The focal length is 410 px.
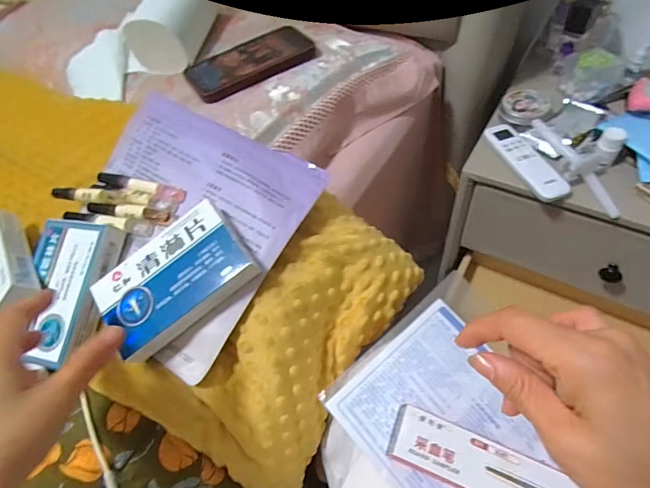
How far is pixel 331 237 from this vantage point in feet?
1.365

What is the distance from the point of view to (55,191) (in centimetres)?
44.8

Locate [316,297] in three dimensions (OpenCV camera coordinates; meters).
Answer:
(-0.008, 0.052, 0.405)

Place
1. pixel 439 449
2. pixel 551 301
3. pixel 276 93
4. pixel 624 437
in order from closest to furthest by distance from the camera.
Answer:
pixel 624 437 → pixel 439 449 → pixel 276 93 → pixel 551 301

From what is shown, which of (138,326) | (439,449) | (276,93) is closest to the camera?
(439,449)

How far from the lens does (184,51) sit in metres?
0.551

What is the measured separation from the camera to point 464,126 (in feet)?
2.254

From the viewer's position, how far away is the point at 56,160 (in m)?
0.470

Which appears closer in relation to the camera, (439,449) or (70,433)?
(439,449)

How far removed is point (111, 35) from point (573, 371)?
705mm

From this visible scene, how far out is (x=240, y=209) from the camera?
1.311 feet

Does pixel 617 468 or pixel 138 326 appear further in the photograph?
pixel 138 326

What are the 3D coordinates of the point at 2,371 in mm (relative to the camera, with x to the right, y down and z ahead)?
(-185, 73, 237)

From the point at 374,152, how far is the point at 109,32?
433 millimetres

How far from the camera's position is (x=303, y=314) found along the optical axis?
1.303 feet

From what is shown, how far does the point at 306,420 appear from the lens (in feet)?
1.360

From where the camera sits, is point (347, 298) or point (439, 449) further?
point (347, 298)

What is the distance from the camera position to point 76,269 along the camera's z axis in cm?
38.8

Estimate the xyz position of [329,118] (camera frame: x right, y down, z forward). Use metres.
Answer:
(0.006, -0.161, 0.531)

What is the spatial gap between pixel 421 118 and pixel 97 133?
19.20 inches

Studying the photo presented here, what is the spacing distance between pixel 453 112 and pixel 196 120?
1.400 feet

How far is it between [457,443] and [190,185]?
33.5 cm

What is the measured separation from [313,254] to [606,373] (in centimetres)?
27.0
